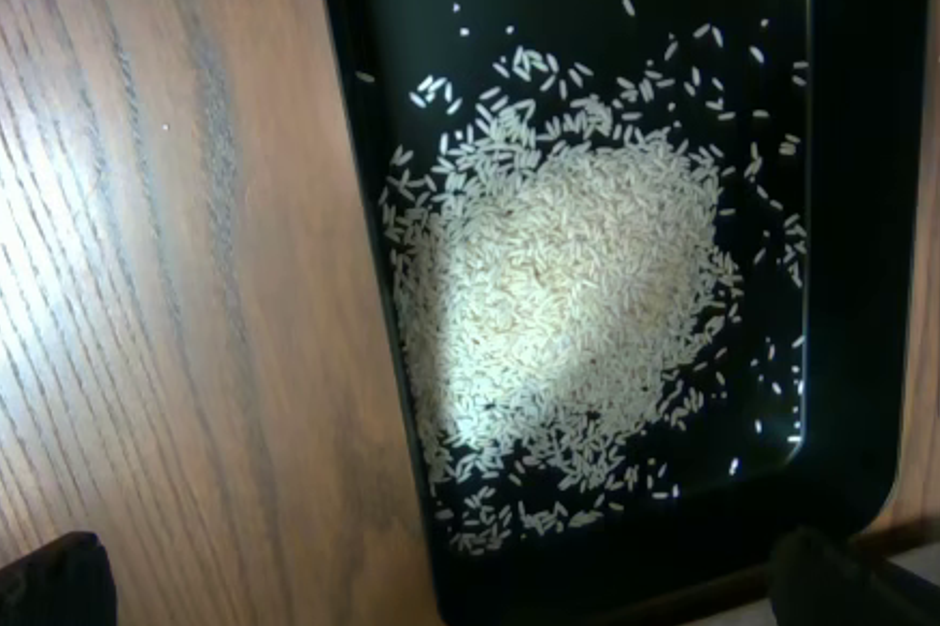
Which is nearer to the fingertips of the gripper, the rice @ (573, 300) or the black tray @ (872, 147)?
The rice is nearer.
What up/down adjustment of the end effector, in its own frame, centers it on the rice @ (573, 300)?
Move 1.4 inches down.
